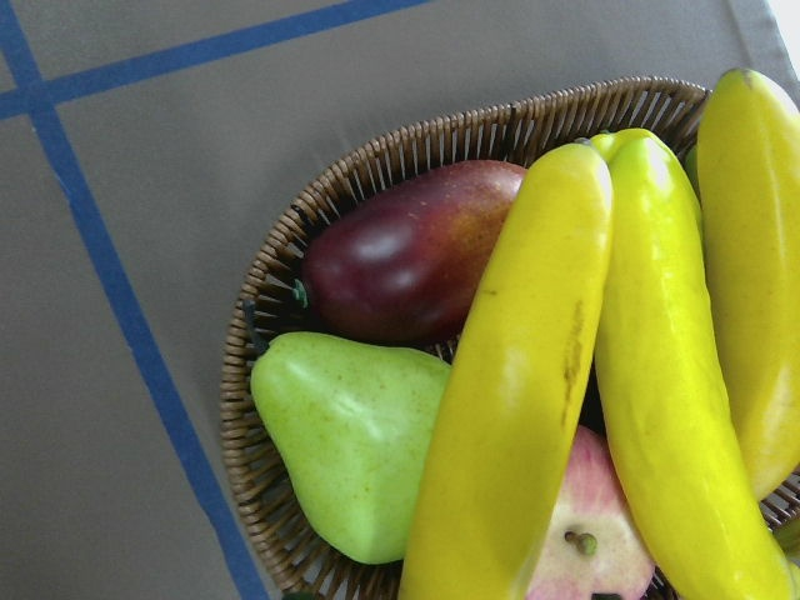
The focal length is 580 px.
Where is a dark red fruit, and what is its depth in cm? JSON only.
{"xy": [400, 250], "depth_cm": 20.3}
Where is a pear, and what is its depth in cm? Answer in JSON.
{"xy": [350, 450], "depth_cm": 18.7}
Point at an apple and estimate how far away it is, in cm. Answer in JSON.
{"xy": [589, 544], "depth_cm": 19.9}
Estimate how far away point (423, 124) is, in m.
0.235
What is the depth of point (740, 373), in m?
0.199
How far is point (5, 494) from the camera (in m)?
0.219
